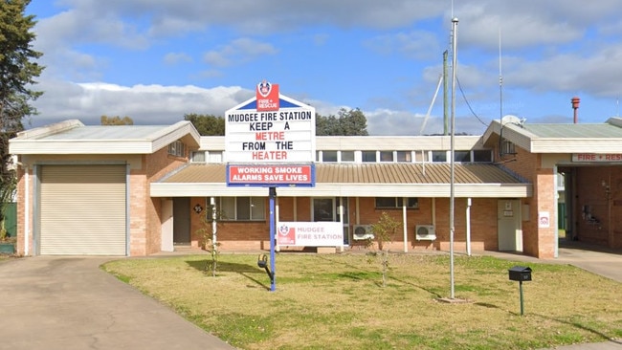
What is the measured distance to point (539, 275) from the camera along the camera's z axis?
15992 mm

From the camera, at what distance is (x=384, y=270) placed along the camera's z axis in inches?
559

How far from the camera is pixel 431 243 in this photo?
75.3 feet

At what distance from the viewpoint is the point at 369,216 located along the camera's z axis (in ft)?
75.9

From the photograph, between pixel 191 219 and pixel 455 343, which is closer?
pixel 455 343

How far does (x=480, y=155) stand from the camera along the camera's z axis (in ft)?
86.5

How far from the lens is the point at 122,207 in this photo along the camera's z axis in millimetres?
20797

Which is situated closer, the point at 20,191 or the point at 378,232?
the point at 378,232

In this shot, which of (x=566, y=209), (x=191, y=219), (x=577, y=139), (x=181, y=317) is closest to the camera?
(x=181, y=317)

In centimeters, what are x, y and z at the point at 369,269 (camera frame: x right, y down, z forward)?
(180, 289, 1727)

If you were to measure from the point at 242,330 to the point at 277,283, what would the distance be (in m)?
5.24

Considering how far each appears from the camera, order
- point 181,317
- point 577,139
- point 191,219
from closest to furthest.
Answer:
1. point 181,317
2. point 577,139
3. point 191,219

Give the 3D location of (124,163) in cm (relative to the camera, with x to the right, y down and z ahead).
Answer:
(-682, -44, 2066)

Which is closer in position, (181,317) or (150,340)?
(150,340)

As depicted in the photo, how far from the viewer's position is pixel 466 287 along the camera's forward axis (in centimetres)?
1402

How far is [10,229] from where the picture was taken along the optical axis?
91.2ft

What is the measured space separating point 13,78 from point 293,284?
976 inches

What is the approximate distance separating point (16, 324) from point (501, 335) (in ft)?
26.6

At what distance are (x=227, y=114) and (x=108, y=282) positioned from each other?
17.1 feet

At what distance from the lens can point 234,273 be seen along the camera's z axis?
16188 millimetres

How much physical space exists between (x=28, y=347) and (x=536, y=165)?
57.6 ft

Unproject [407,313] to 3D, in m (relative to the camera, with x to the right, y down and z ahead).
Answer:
(1.84, 2.64, 10.77)

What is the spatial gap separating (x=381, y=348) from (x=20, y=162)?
17370 millimetres
